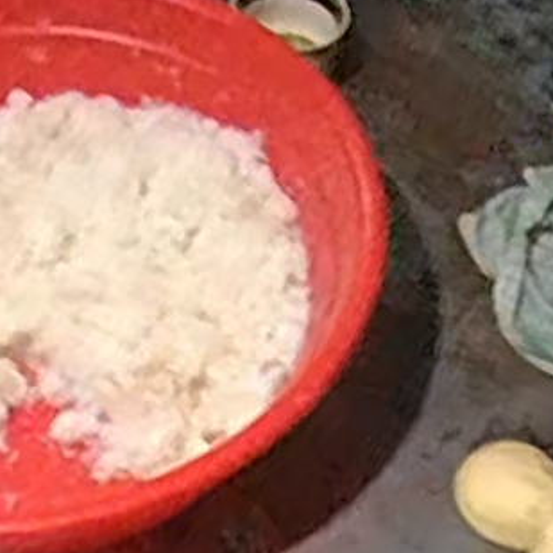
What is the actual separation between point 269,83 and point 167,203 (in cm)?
10.6

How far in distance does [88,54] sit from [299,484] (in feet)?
1.106

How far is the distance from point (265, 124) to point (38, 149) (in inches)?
6.38

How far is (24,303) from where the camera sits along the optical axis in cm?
82.6

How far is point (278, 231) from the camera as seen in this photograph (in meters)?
0.826

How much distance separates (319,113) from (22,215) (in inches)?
8.30

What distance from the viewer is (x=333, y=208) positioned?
0.796 m

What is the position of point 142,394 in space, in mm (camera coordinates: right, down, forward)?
(-84, 74, 795)

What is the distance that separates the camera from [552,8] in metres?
1.158

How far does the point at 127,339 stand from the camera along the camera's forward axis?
0.806 m

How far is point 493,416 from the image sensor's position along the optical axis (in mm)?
829

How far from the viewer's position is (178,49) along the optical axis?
2.831ft

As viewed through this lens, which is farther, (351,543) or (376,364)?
(376,364)

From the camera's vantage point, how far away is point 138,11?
33.83 inches

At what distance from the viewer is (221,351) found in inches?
31.66

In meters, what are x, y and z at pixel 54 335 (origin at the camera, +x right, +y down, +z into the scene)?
(-0.144, 0.038, 0.821)

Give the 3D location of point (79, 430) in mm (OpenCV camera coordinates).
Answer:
(-124, 97, 801)

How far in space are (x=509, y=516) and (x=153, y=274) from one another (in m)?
0.273

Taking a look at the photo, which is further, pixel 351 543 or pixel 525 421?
pixel 525 421

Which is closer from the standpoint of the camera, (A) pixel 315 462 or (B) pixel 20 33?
(A) pixel 315 462

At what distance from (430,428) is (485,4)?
498mm
